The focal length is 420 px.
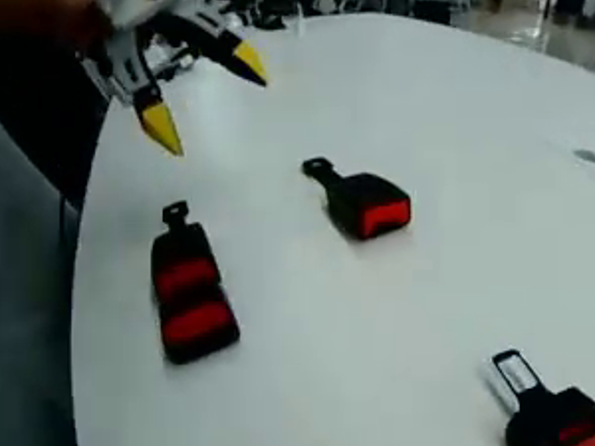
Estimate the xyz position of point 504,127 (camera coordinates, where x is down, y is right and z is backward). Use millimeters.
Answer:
(-146, 279, -533)

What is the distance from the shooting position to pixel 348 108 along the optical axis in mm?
614

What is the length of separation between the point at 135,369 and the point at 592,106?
2.742 feet

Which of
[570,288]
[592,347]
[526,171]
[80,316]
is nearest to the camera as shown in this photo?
[592,347]

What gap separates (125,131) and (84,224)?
298mm

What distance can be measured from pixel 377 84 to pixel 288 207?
1.393 feet

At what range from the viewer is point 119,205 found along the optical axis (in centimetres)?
45.8

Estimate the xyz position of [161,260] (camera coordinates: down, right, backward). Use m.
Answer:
(0.023, -0.102, -0.302)

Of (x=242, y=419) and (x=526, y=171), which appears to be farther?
(x=526, y=171)

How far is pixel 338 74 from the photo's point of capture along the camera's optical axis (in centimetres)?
80.1

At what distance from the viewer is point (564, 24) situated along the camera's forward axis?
13.347 ft

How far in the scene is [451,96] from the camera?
0.654 metres

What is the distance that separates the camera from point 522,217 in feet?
1.136

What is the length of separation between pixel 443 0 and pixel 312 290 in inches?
220.91

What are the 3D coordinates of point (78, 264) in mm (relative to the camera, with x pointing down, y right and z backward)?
(28, -221, -377)

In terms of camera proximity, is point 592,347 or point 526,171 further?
point 526,171

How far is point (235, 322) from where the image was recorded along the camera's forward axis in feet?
0.855

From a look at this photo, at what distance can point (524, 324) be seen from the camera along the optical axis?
0.244 metres

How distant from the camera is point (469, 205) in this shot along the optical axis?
36.8 cm

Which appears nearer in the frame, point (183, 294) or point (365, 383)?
point (365, 383)

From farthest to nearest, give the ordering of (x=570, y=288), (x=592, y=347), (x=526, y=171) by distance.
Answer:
(x=526, y=171) > (x=570, y=288) > (x=592, y=347)

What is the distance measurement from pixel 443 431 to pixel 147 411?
0.178m

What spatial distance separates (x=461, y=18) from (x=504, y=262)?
18.402ft
